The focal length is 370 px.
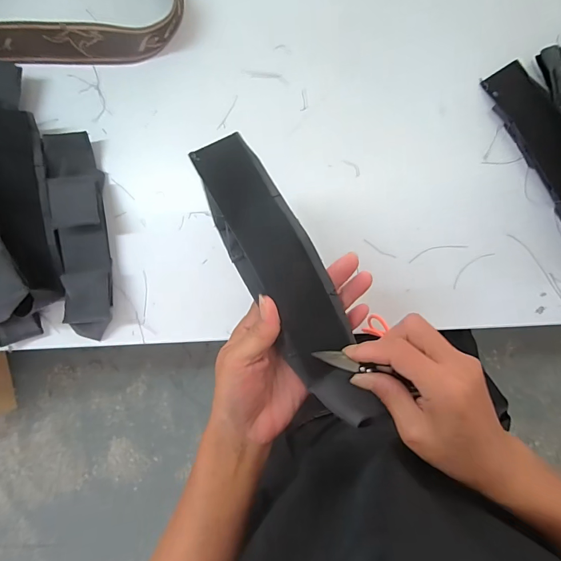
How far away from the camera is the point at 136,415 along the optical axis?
1254mm

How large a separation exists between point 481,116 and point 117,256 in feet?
1.344

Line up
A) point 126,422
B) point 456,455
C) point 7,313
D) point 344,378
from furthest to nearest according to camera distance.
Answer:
1. point 126,422
2. point 7,313
3. point 344,378
4. point 456,455

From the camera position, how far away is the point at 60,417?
1.295 meters

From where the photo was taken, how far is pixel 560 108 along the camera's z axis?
0.347 meters

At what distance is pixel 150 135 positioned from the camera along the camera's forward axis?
39.0 centimetres

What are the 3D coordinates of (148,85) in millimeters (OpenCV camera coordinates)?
(-141, -208, 391)

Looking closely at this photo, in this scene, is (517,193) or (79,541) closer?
(517,193)

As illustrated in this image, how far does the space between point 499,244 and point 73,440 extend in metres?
1.474

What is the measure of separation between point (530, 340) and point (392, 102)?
3.505ft

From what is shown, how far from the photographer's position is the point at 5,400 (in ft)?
4.006

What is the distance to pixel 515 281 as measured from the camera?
384 mm

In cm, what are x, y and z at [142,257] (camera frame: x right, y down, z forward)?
(-15.0, -2.5, 39.8)

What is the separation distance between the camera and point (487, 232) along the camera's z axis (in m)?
0.382

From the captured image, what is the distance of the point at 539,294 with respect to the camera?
15.05 inches

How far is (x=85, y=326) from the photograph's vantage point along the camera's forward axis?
38.5cm

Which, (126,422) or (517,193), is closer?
(517,193)

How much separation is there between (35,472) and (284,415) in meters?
1.533

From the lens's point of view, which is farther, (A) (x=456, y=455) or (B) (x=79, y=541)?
(B) (x=79, y=541)

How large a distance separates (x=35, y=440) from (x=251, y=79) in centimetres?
148.4

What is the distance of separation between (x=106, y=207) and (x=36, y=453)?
4.473 ft

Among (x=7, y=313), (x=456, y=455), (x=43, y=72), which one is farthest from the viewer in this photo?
(x=43, y=72)

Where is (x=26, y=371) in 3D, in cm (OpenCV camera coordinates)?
(-82.8, 29.5, 119.3)
